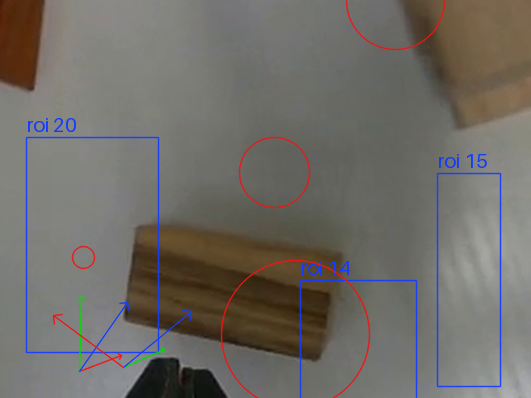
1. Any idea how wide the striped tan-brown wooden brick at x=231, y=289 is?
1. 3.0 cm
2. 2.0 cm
1. 3.0 cm
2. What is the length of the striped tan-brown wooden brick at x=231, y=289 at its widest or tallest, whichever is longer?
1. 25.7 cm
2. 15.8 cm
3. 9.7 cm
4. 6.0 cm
4. 6.0 cm
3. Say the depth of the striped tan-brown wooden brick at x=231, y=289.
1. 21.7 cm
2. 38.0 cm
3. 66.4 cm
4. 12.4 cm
1. 21.7 cm
